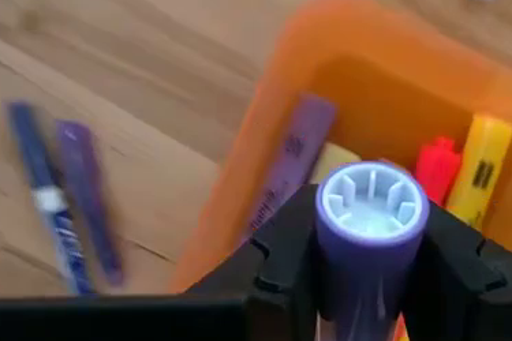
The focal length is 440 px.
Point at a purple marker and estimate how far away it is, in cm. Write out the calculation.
Pixel: (81, 167)
Opposite edges: (70, 122), (105, 275)
Size in the image = sqrt((105 - 70)^2 + (275 - 122)^2) = 157 px
Physical size ≈ 8.1 cm
Depth = focal length * physical size / size in the image = 440 * 8.1 / 157 = 22.7 cm
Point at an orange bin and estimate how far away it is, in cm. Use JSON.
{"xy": [408, 83], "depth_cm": 21.6}
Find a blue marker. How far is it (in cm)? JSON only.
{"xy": [51, 203], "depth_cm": 21.9}
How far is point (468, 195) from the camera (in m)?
0.198
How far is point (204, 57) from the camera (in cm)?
22.1
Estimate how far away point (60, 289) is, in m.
0.230
